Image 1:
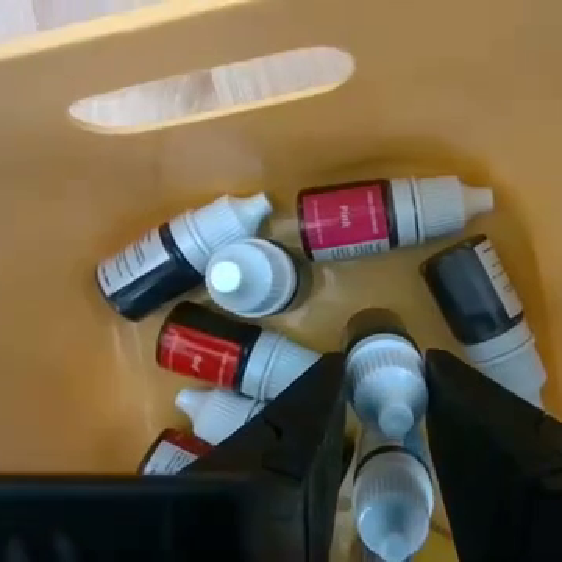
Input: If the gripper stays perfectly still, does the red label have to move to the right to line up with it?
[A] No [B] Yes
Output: [B]
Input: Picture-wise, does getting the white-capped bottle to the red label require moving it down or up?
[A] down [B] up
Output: [A]
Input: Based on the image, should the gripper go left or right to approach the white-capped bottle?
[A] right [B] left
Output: [B]
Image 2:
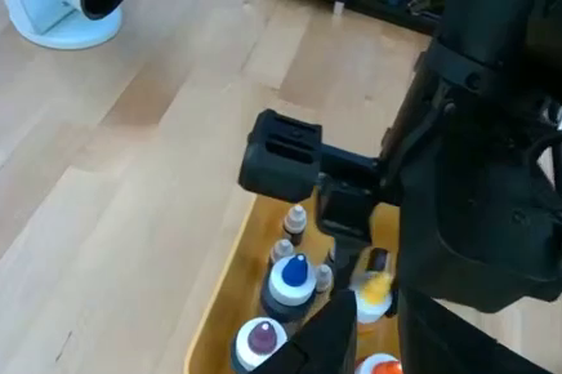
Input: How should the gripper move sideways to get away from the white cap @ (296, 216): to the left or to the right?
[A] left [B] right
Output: [B]
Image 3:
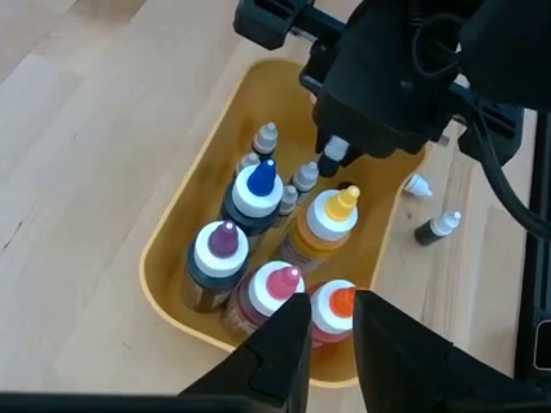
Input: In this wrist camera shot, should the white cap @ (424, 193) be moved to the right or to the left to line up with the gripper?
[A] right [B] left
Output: [B]
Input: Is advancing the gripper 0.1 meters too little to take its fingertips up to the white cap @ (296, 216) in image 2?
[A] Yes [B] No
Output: [A]
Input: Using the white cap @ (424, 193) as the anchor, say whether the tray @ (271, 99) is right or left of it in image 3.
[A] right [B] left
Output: [B]
